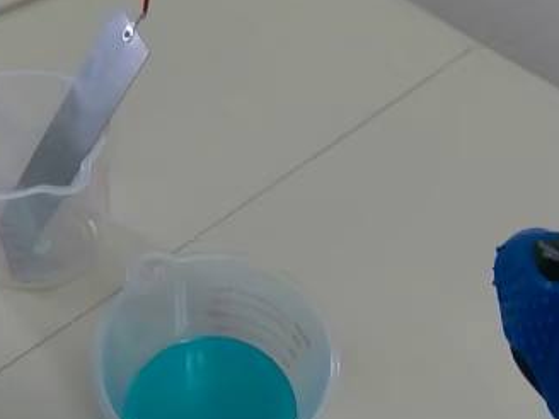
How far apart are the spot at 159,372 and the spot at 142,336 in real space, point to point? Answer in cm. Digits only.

2.9

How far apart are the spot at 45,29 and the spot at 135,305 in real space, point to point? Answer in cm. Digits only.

31.1

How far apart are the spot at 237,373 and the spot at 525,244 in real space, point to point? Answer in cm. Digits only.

23.6

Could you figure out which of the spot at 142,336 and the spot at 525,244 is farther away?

spot at 142,336

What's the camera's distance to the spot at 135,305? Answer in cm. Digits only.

28.2

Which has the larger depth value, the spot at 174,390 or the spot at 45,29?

spot at 45,29

